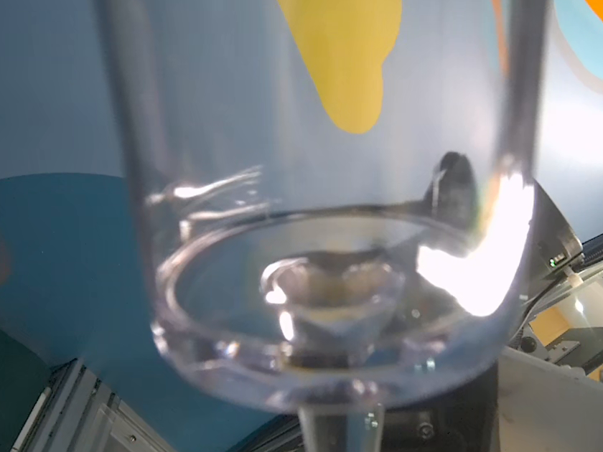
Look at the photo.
> Tell me which of the spot at x=105, y=379 and the spot at x=64, y=146 sits nearer to the lens.
The spot at x=64, y=146.
> How much distance separates the camera from the spot at x=6, y=377 in m? Roughly is fine.
Roughly 0.60 m.
> Measure the straight-line distance from the spot at x=105, y=379 to the spot at x=0, y=147. (Unit: m) Roughly is fine.
Roughly 0.33 m.
> how far is the spot at x=558, y=85 from the spot at x=64, y=146 in real life
(Unit: m) Roughly is fine.
Roughly 0.60 m.
> Along the viewing direction, how far away is the spot at x=0, y=147 in m? Roughly is fine.
Roughly 0.57 m.
